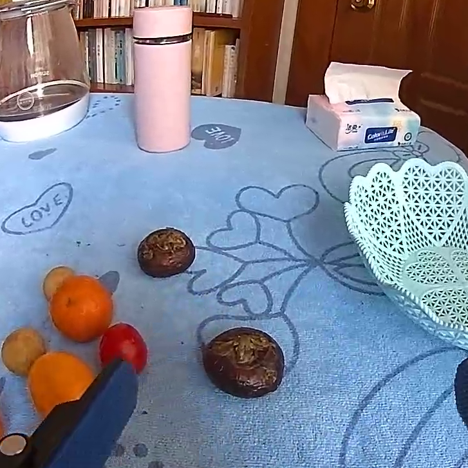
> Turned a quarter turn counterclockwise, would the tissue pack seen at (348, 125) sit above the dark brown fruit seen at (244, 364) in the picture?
Yes.
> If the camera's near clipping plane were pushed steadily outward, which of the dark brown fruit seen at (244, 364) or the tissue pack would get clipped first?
The dark brown fruit.
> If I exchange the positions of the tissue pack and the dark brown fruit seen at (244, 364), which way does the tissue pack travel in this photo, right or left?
Left.
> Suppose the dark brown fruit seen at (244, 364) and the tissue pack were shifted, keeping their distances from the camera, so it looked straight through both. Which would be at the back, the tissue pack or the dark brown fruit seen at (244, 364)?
The tissue pack.
